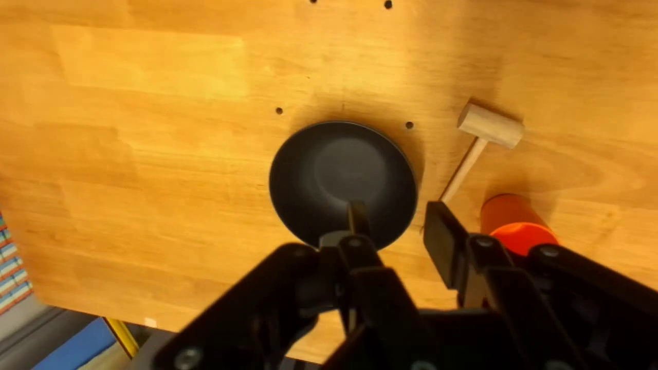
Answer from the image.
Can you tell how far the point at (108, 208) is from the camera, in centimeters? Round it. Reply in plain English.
The point at (108, 208) sits about 62 cm away.
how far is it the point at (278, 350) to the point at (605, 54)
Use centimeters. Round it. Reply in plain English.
43 cm
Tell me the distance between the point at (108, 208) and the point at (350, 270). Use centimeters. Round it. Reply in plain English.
Estimated: 63 cm.
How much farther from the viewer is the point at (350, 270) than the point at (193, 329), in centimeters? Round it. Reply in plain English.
Close to 2 cm.
